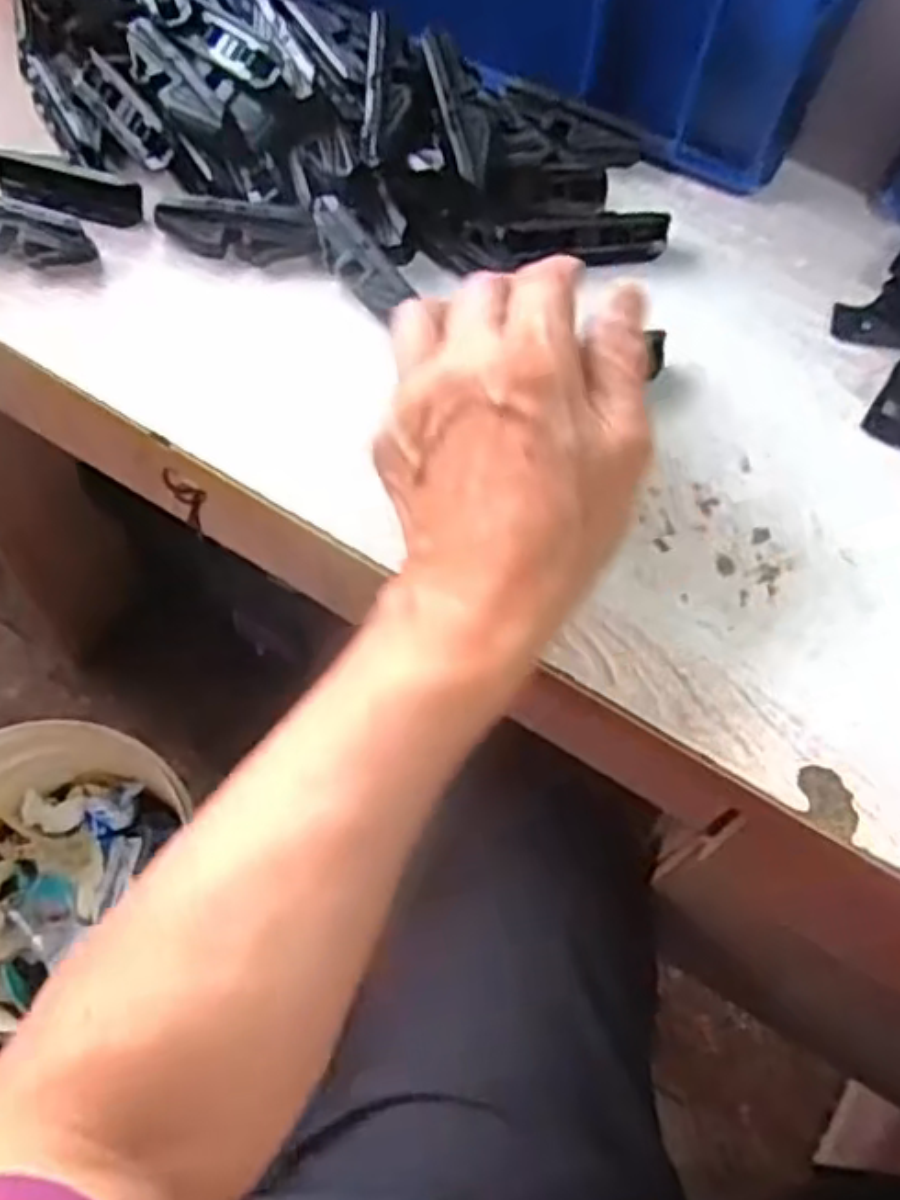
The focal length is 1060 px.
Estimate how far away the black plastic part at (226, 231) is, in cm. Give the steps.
Edges: (153, 221), (319, 239)
True size ≈ 7.6 cm
Apparent size = √((319 - 153)² + (239 - 221)²) = 167 px
Depth = focal length × true size / apparent size = 1060 × 7.6 / 167 = 48.2 cm
